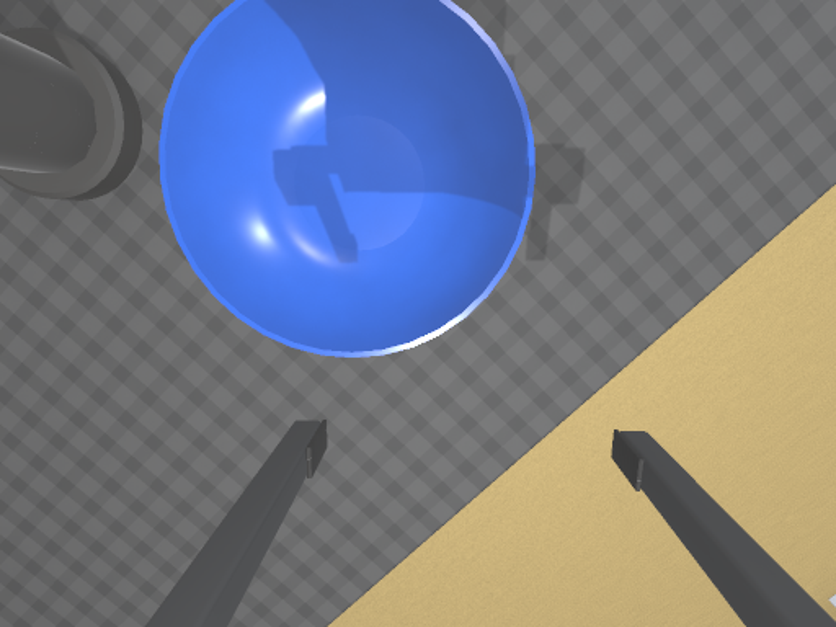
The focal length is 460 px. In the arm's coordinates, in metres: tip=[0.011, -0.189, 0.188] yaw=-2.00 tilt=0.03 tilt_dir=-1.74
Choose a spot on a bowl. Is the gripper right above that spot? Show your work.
Bowl: at (346, 168)
Where the gripper would land: (445, 327)
Gap right in the image: about -0.060 m
Gap up in the image: about 0.096 m
Image right, in the arm's axes = (cos(yaw), sin(yaw)) = (cos(-2.00), sin(-2.00)) = (-0.416, -0.909)
Image up, in the arm's axes = (-sin(yaw), cos(yaw)) = (0.909, -0.416)
Move = gap right * image right + gap up * image up = -0.060 * (-0.416, -0.909) + 0.096 * (0.909, -0.416) = (0.112, 0.015) m
New position = tip + move = (0.011, -0.189) + (0.112, 0.015) = (0.123, -0.174) m
Distance to move = sqrt(0.112^2 + 0.015^2) = 0.113 m
Lined up (within 0.02 m)? 0.113 >= 0.02, so no
